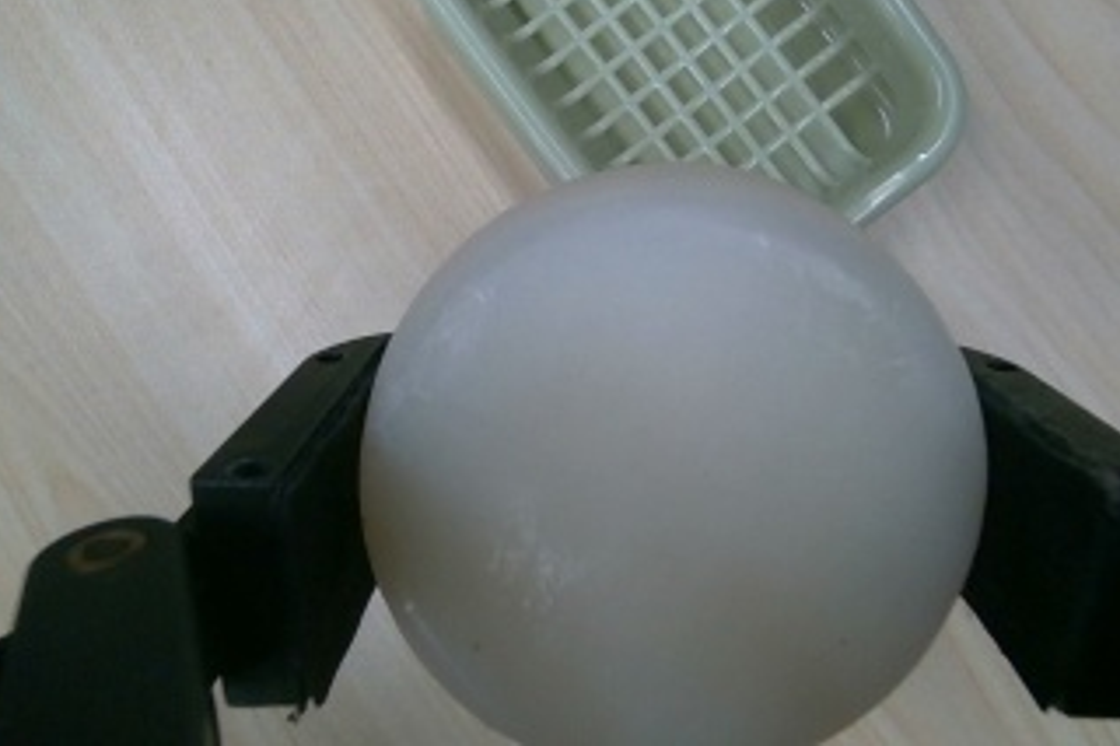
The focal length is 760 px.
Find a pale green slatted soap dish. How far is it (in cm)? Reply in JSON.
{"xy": [673, 33], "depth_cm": 18.4}
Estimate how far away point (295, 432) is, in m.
0.074
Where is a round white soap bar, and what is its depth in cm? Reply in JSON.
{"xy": [673, 453], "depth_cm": 7.2}
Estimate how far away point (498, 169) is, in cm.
20.1
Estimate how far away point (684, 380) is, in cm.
7.1
